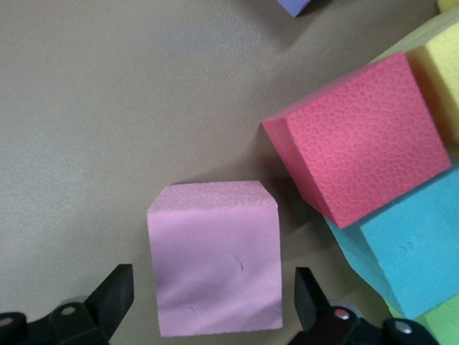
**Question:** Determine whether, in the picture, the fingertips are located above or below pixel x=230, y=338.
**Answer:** above

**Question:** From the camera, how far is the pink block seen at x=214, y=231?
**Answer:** approx. 0.126 meters

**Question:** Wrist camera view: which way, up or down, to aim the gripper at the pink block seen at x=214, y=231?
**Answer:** up

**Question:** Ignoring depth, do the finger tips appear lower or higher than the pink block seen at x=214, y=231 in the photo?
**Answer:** lower

